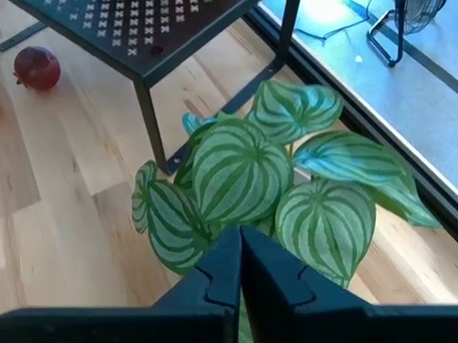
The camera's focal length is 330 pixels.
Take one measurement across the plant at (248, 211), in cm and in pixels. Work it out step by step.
Physical span ≈ 14.6 cm
Opposite edges: (166, 265), (363, 137)
Span in pixels = √((363 - 166)² + (265 - 137)²) = 235 px
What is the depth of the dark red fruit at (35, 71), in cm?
36.9
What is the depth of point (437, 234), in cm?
29.5
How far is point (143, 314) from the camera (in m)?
0.035
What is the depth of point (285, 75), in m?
0.402
